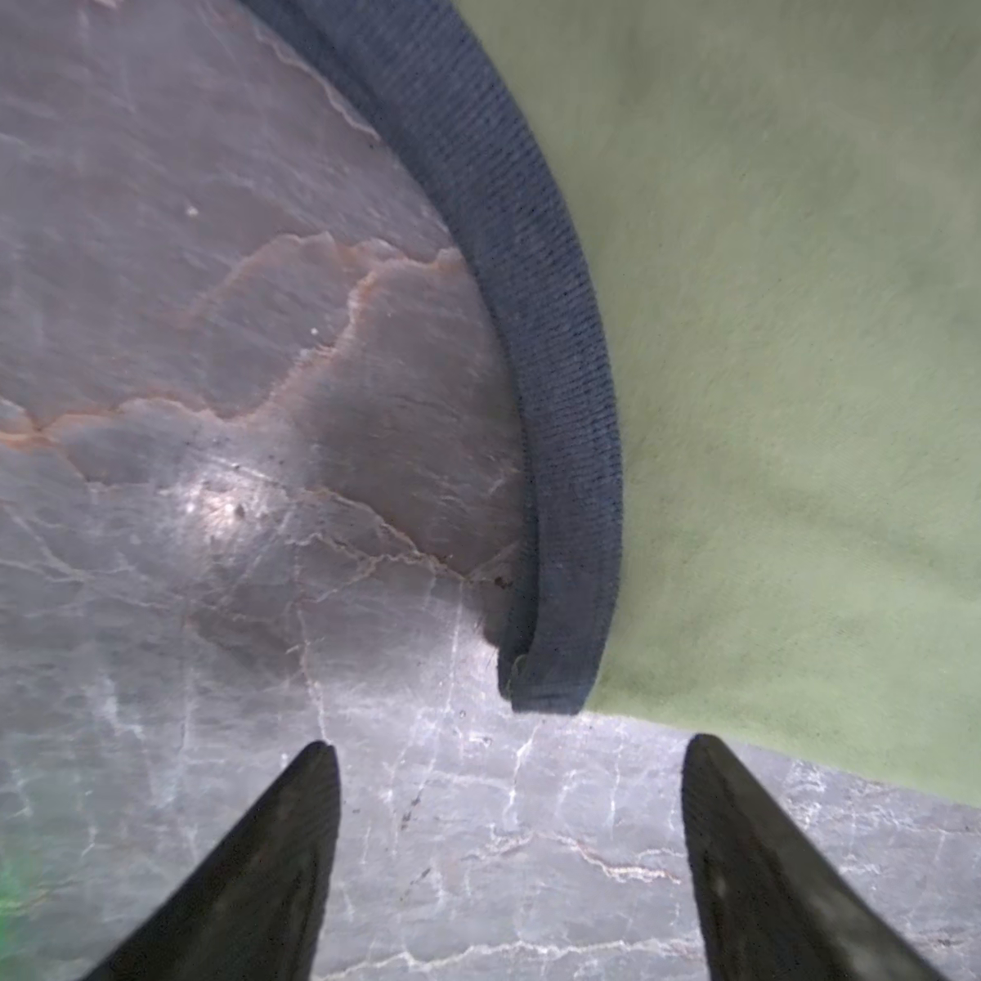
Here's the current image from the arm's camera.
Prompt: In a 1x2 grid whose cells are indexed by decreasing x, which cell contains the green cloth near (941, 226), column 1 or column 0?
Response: column 0

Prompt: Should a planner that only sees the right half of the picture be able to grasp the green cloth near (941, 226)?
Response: yes

